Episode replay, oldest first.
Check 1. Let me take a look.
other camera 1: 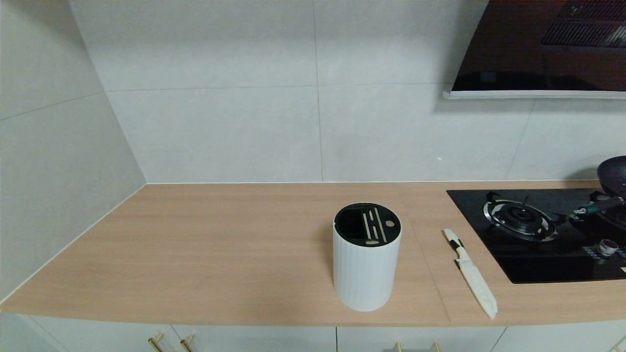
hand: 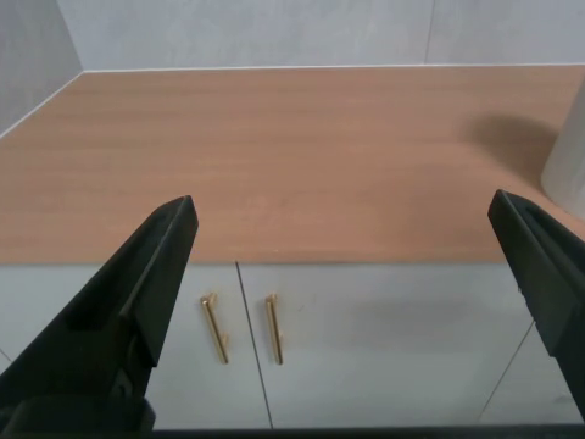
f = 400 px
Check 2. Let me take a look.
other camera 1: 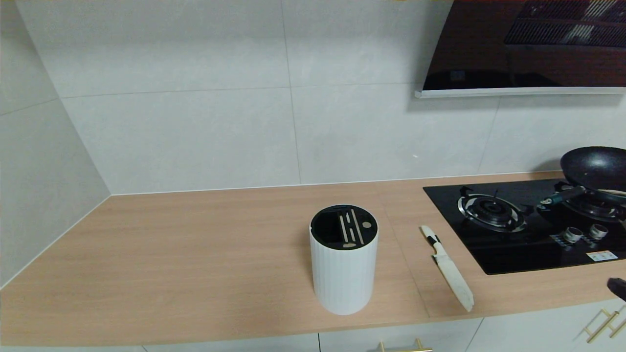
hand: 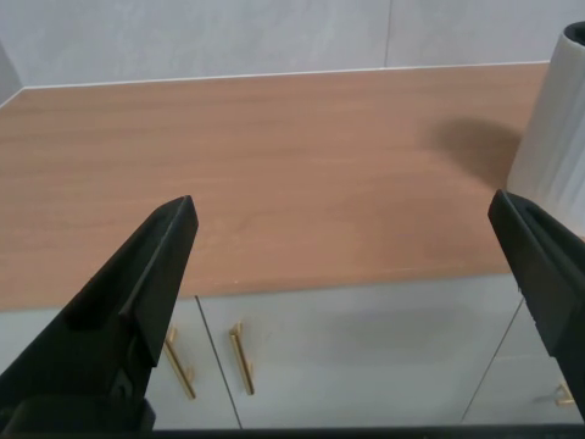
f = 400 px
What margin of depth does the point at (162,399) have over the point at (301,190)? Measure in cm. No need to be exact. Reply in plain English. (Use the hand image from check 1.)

The point at (162,399) sits 20 cm further back.

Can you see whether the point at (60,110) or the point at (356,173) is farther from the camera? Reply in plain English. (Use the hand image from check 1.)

I think the point at (60,110).

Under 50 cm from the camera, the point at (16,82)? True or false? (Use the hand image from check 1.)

false

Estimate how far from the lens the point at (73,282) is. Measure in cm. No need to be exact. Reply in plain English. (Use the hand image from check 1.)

It's roughly 50 cm from the lens.

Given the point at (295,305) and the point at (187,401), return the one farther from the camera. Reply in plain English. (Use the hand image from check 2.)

The point at (187,401) is further.

